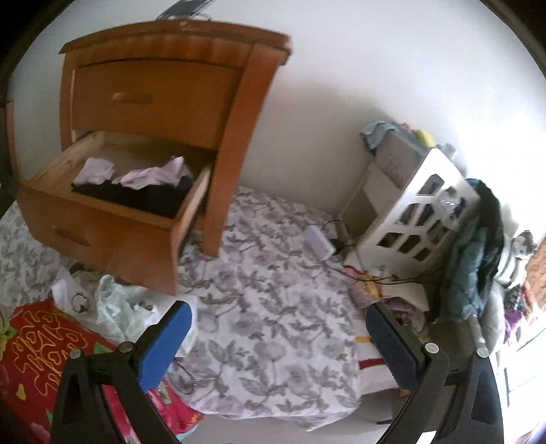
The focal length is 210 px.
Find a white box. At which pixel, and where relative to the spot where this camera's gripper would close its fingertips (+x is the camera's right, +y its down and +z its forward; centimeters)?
(319,244), offset (12.7, -2.4, 49.5)

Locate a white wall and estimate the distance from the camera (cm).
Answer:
[358,68], 45.4 cm

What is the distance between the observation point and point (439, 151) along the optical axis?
1.246 ft

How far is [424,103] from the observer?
1.606ft

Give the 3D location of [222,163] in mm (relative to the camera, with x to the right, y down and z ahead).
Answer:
(-93, -132, 335)

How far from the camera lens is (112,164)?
31.6cm

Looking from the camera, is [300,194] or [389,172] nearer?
[389,172]

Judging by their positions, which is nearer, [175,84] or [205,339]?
[175,84]

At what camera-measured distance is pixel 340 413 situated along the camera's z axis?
13.17 inches

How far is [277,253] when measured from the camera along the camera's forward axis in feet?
1.914

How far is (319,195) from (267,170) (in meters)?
0.225

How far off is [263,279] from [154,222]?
13.96 inches

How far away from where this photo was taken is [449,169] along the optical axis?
41.3 cm

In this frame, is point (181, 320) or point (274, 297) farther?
point (274, 297)

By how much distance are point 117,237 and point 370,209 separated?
0.850 metres

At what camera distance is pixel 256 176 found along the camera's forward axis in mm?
749

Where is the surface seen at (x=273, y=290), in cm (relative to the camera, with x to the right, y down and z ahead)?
(-0.8, 12.0, 49.9)

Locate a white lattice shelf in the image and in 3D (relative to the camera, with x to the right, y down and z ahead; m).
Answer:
[416, 218], at (0.429, -0.067, 0.540)

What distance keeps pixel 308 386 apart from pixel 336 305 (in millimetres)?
238

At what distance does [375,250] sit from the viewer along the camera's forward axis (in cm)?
61.3
